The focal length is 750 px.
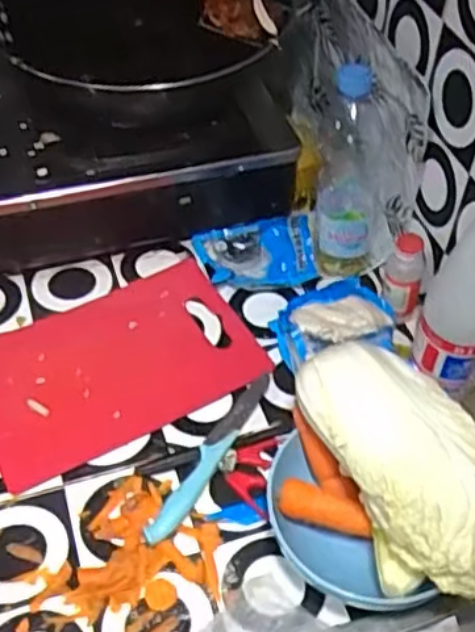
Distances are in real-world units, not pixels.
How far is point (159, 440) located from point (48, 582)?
0.509ft

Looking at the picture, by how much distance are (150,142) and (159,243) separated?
11.3 centimetres

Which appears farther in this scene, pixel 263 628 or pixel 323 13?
pixel 323 13

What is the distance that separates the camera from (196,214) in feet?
2.77

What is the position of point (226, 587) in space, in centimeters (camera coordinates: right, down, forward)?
(-0.8, 22.6, 61.9)

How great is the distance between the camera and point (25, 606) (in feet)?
1.99

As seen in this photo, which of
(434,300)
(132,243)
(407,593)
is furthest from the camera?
(132,243)

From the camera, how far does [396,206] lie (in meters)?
0.83

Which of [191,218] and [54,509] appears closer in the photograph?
[54,509]

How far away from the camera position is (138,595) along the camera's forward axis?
60.8 cm

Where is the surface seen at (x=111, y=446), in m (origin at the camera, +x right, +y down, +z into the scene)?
(-0.117, 0.122, 0.705)

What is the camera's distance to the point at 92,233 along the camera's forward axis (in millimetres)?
808

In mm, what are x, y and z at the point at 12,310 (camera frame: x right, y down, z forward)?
(-233, -5, 798)

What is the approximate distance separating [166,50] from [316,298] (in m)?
0.32

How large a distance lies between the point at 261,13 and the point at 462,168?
24.9 cm

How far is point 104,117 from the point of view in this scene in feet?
2.63

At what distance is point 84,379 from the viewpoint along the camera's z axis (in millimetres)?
748

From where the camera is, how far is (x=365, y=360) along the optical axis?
57.7 cm

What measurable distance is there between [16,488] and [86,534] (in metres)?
0.08

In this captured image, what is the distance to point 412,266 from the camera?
75.5 cm

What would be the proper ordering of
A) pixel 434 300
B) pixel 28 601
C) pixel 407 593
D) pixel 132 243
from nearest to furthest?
pixel 407 593, pixel 28 601, pixel 434 300, pixel 132 243

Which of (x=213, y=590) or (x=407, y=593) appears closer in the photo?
(x=407, y=593)

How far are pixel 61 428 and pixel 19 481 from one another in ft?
0.21
